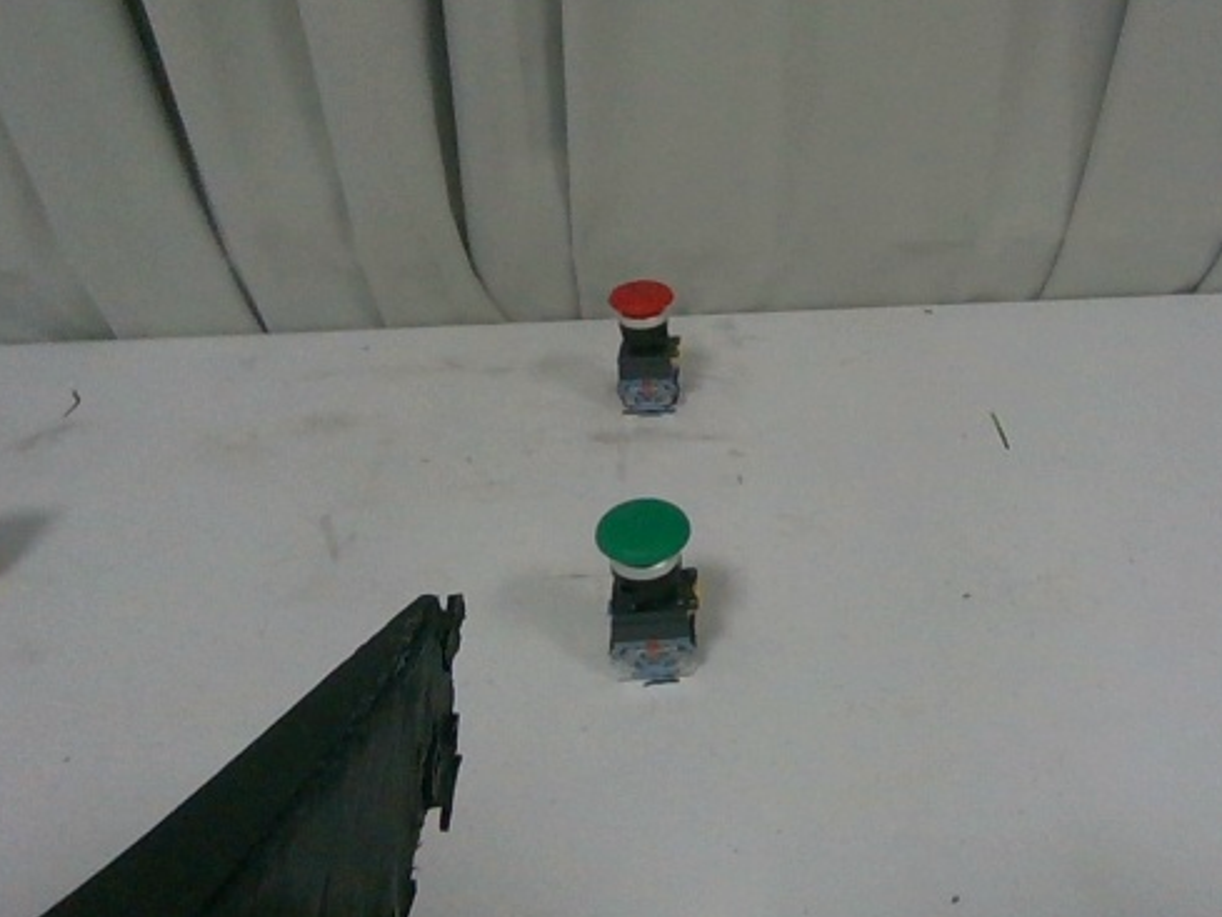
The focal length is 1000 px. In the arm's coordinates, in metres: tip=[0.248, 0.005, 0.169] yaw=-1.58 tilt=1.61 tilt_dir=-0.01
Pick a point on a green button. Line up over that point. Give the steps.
Green button: pixel (640, 533)
Where the gripper would land: below the image
Error right in the image ≈ -0.052 m
Error up in the image ≈ 0.243 m
Image right, in the arm's axes = (cos(yaw), sin(yaw)) = (cos(-1.58), sin(-1.58)) = (-0.009, -1.000)
Image up, in the arm's axes = (-sin(yaw), cos(yaw)) = (1.000, -0.009)
Move = error right × image right + error up × image up = -0.052 × (-0.009, -1.000) + 0.243 × (1.000, -0.009) = (0.243, 0.050) m
Target = tip + move = (0.248, 0.005) + (0.243, 0.050) = (0.491, 0.055) m
Length of the move = √(0.243² + 0.050²) = 0.248 m
Already lined up (within 0.02 m)? 0.248 ≥ 0.02, so no
